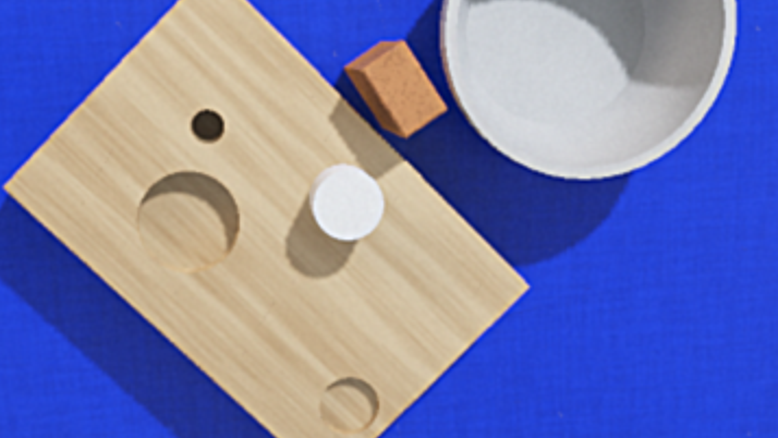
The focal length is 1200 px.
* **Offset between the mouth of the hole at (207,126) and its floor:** 2 centimeters
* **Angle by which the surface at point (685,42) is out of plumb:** 18°
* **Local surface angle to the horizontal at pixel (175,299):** 0°
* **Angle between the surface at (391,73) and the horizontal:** 0°
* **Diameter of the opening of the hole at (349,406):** 2 centimeters
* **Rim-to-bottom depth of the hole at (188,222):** 1 centimeter
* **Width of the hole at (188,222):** 4 centimeters
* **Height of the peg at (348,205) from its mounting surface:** 2 centimeters
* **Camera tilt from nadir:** 12°
